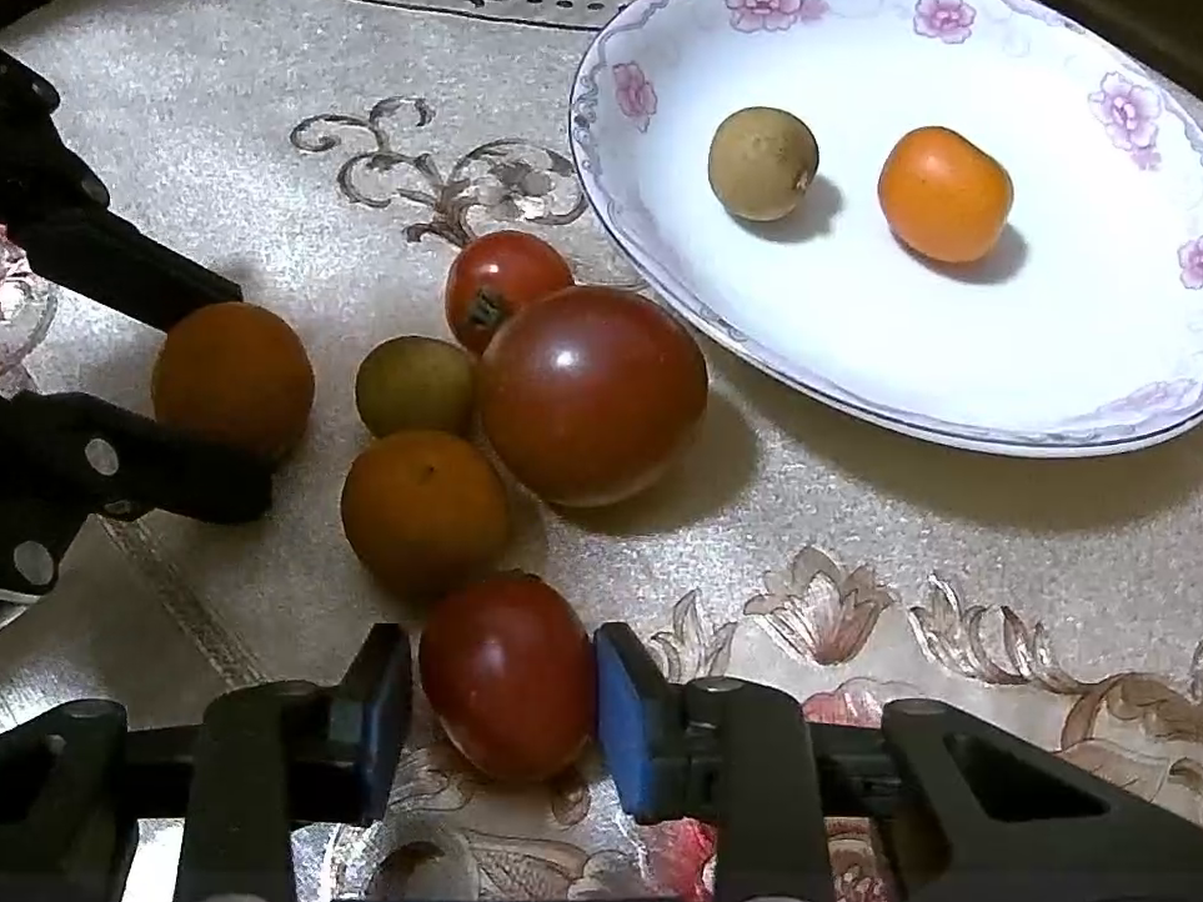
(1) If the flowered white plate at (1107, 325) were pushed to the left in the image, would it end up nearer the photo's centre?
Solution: yes
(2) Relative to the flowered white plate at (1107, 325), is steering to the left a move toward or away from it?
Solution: away from
